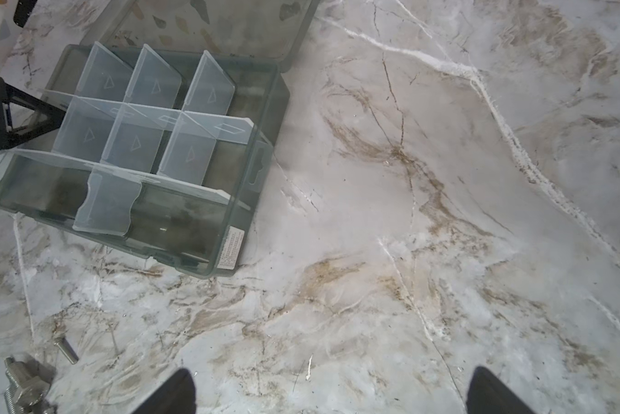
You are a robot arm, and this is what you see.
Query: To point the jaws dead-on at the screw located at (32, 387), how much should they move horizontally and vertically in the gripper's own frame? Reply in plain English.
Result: Move 29.6 centimeters to the left and 19.9 centimeters down to align with the screw located at (32, 387).
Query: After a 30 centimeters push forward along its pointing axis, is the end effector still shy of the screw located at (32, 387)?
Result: no
